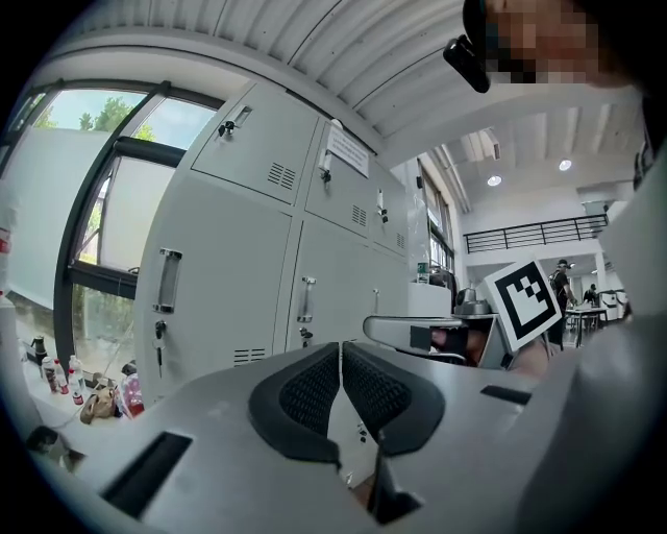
greater camera distance (the spot at pixel [211, 171], the spot at pixel [446, 180])	the spot at pixel [446, 180]
door handle (x, y)	[304, 299]
